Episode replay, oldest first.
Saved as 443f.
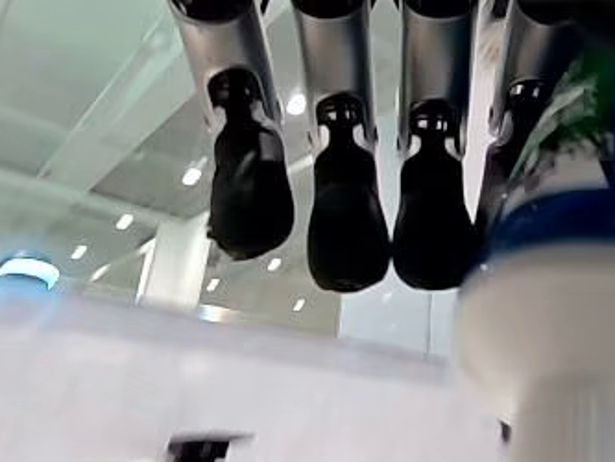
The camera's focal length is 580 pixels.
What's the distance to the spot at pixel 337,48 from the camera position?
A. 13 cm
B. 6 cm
A

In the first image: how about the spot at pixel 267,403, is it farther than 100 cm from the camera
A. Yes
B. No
B

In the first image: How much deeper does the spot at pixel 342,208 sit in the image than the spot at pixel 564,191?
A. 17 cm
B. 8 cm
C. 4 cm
C

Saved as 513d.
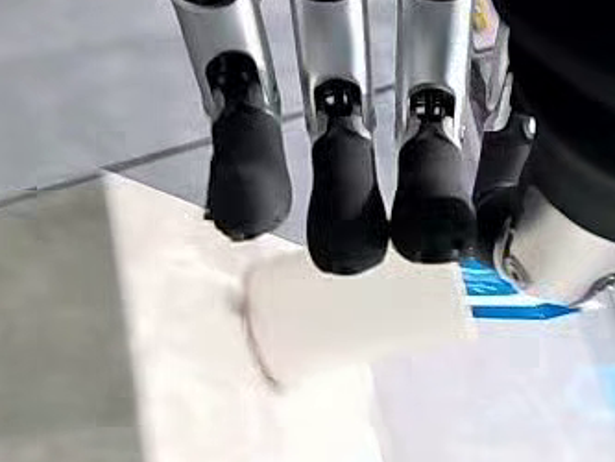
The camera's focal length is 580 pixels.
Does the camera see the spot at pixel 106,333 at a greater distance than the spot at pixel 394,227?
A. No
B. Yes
B

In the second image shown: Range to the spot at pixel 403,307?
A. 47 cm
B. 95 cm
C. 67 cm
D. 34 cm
D

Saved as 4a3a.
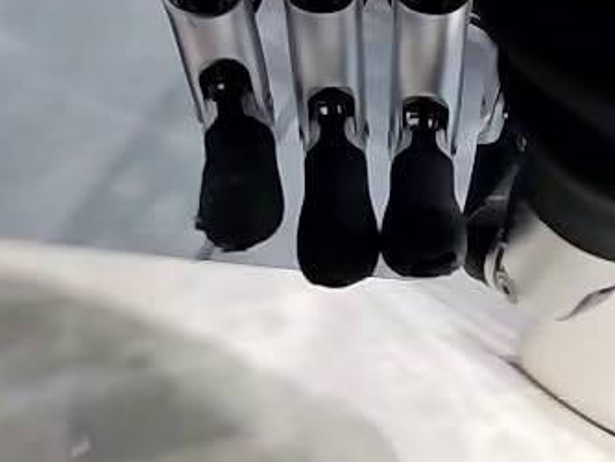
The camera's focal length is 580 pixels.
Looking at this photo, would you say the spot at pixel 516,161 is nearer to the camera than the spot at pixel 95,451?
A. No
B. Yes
B

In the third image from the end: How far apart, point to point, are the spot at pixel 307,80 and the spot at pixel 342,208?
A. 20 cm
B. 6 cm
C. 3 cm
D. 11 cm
C

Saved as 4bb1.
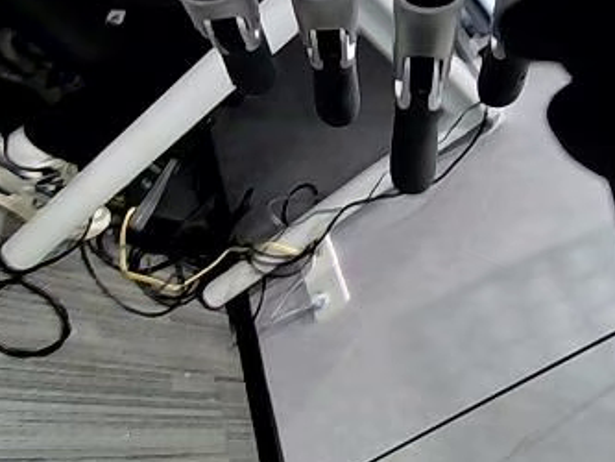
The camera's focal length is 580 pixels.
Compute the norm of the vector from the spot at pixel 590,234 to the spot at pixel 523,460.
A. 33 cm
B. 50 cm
A

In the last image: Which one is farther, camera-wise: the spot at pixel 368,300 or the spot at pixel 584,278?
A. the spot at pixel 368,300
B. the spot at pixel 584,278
A

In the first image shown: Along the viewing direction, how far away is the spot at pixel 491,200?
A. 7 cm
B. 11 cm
B

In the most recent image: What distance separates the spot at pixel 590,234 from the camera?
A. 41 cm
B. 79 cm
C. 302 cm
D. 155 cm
B

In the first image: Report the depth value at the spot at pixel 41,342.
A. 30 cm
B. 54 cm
B

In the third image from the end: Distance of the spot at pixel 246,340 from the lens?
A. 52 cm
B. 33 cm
B

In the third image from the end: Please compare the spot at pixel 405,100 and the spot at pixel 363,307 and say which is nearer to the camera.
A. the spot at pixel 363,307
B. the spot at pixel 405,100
B

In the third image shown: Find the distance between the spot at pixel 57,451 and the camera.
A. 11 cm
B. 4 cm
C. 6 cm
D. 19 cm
D

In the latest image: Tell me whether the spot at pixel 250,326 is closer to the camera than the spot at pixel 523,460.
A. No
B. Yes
A

